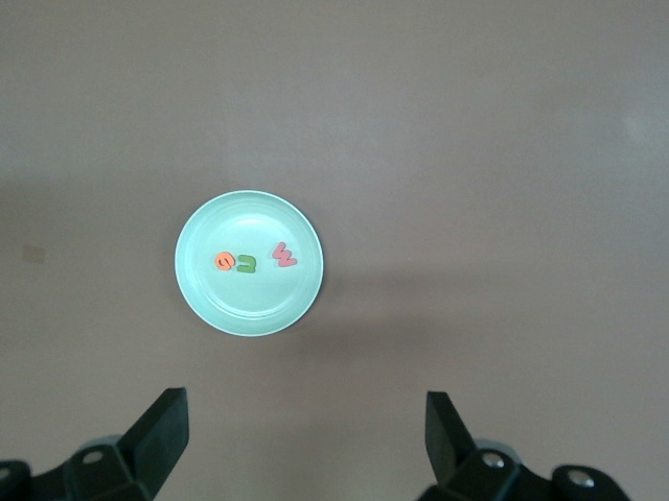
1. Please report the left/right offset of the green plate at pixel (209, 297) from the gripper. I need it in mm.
Should be 162 millimeters left.
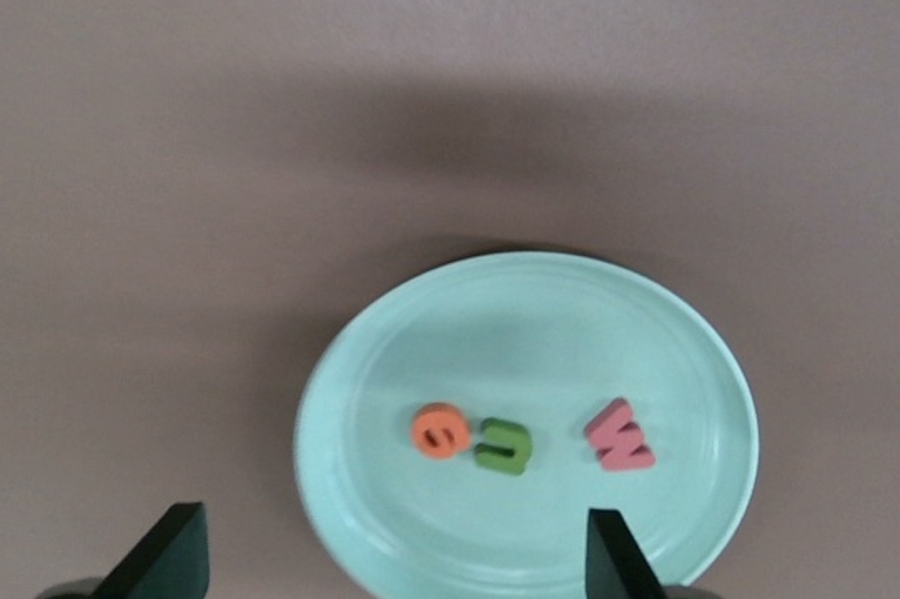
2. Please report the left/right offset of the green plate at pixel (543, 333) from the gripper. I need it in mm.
Should be 54 millimeters right.
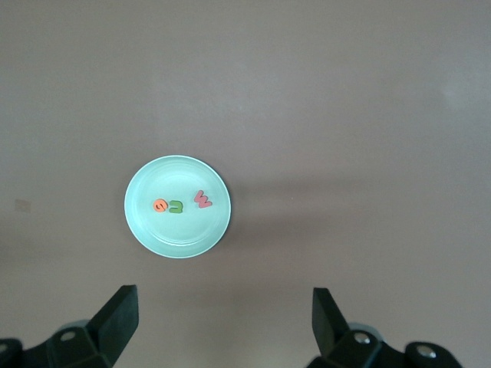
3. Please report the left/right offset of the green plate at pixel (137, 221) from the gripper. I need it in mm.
Should be 195 millimeters left.
